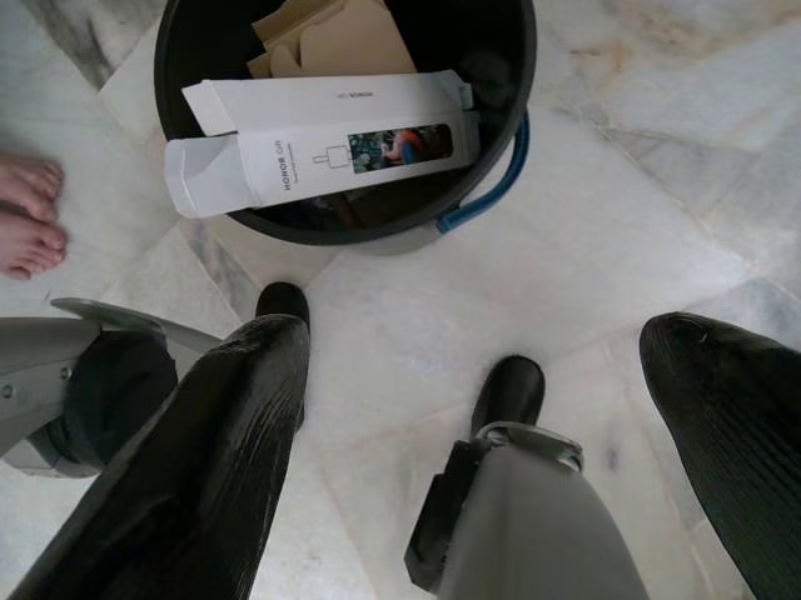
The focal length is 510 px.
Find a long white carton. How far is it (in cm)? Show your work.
Location: (324, 138)
Edge pixels: (309, 77), (329, 193)
Apparent span = √((329 - 309)² + (193 - 77)²) = 118 px
True span ≈ 10.2 cm
Distance from the camera = focal length · true span / apparent span = 510 · 10.2 / 118 = 44.1 cm
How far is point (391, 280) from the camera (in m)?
0.637
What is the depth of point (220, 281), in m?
0.672
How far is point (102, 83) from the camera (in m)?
0.711
